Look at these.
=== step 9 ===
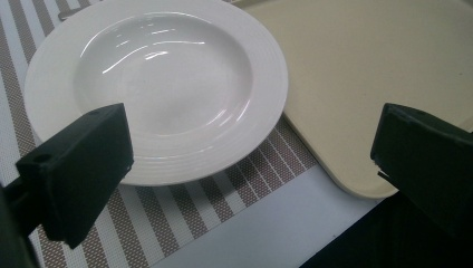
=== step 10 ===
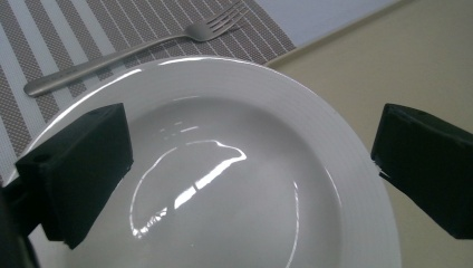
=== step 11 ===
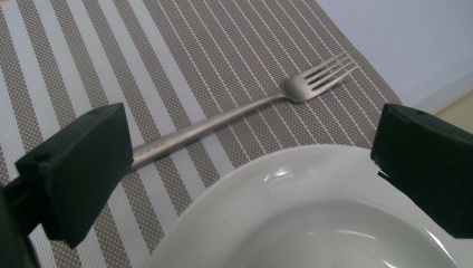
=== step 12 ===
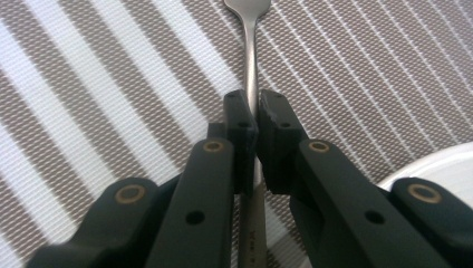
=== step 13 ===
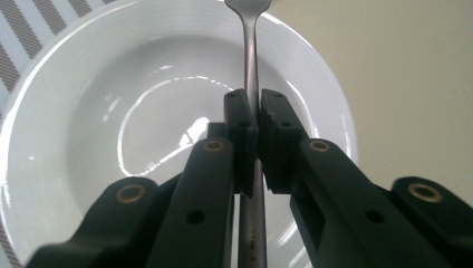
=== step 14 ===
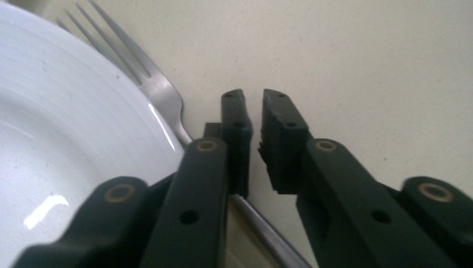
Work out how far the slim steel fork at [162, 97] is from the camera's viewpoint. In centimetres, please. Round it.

12 centimeters.

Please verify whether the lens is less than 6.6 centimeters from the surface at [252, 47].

No.

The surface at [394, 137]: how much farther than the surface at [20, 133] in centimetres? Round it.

3 centimeters.

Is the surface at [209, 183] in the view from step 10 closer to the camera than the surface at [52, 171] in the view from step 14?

No.

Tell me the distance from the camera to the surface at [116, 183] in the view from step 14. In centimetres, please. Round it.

6 centimeters.

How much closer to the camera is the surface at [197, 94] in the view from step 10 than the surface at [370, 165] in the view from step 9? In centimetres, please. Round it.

5 centimeters.

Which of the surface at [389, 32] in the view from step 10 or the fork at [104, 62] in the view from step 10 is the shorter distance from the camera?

The fork at [104, 62] in the view from step 10.

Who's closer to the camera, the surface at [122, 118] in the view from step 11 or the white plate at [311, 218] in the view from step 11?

The surface at [122, 118] in the view from step 11.

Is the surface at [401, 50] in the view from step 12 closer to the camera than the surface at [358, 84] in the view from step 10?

Yes.

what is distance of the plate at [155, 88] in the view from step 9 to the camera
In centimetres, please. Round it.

23 centimeters.

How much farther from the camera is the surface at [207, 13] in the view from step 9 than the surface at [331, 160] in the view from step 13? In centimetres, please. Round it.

18 centimeters.

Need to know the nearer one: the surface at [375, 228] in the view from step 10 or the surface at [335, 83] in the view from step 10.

The surface at [375, 228] in the view from step 10.

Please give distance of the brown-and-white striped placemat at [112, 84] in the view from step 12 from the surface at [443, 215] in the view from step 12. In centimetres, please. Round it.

12 centimeters.

